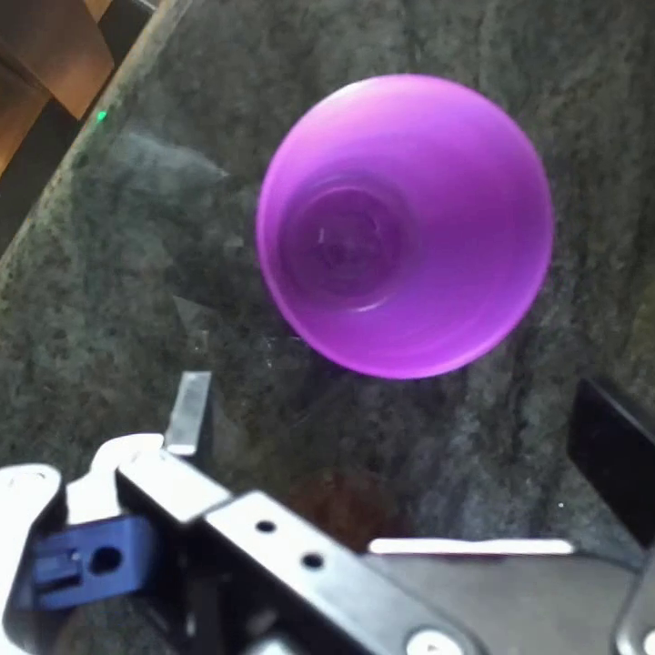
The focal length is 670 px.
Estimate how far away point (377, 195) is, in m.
0.25
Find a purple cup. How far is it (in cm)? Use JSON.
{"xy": [408, 219], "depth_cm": 24.6}
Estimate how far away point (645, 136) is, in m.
0.26
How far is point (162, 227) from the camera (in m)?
0.25
